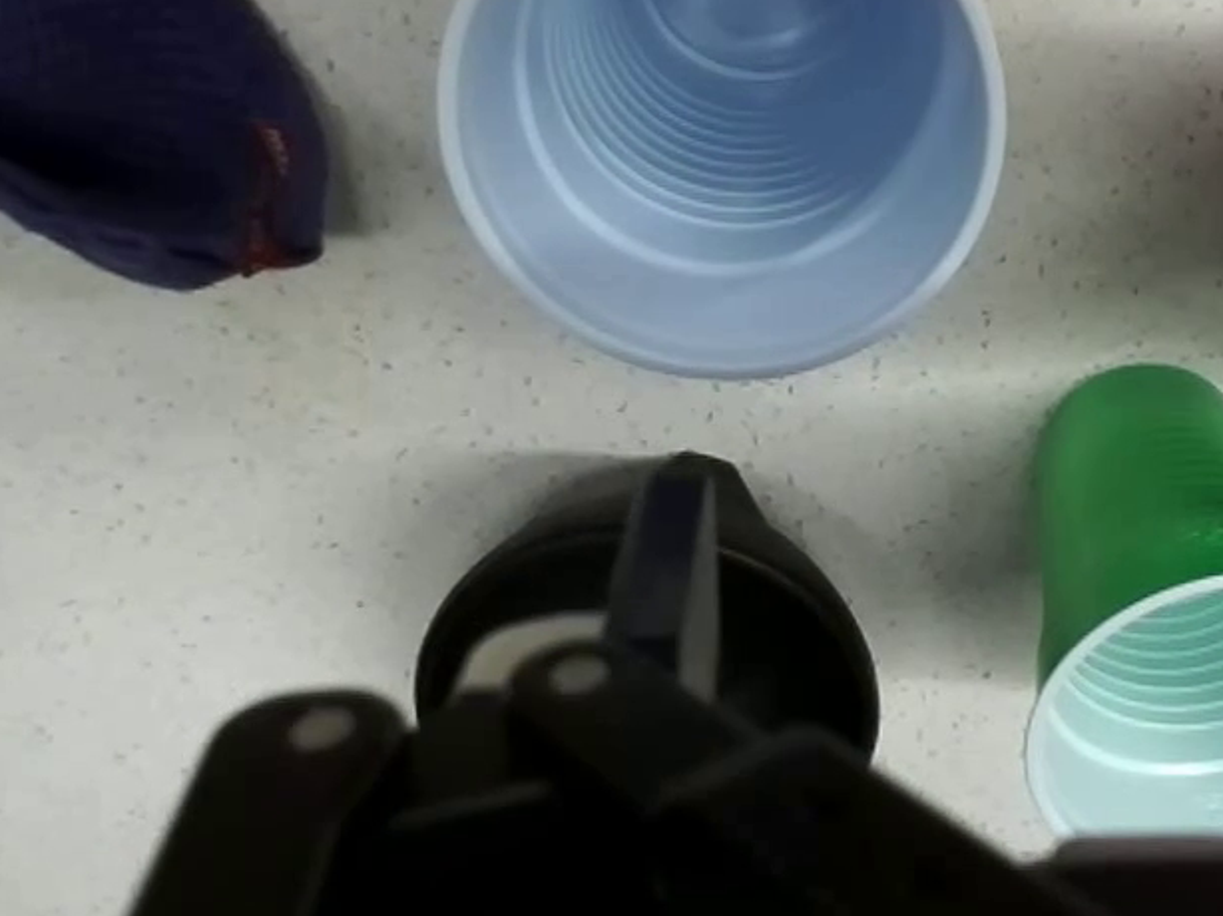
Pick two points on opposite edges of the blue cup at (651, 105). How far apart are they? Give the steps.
Physical span ~ 8.9 cm
Edge pixels: (439, 105), (1002, 105)
Span in pixels = 1002 - 439 = 563 px
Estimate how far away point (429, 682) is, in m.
0.373
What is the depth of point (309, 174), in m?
0.358
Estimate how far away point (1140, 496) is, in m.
0.341
